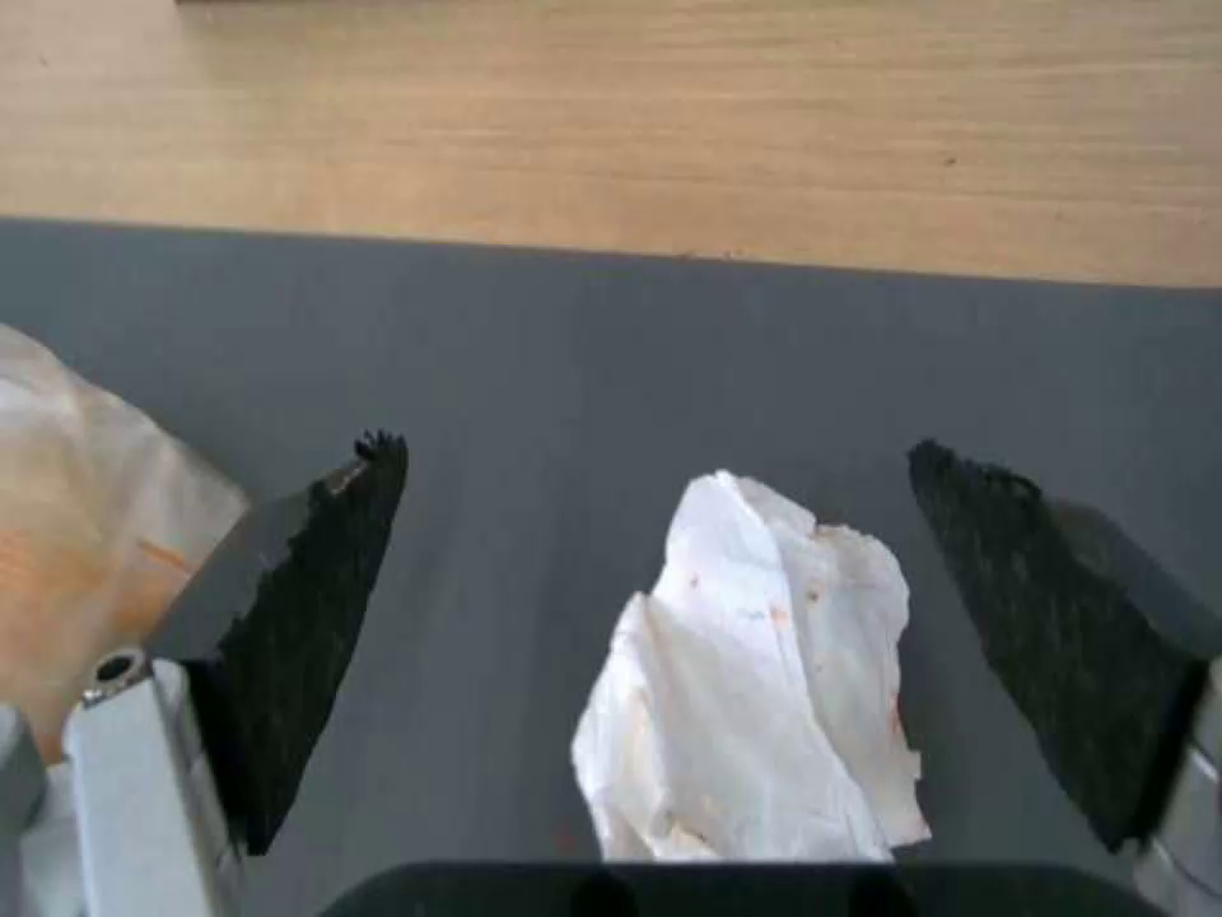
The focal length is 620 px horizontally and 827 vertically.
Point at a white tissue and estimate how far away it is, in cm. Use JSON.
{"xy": [740, 736], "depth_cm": 11.6}
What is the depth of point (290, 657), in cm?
8.5
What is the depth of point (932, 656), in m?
0.148
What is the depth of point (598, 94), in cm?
26.5
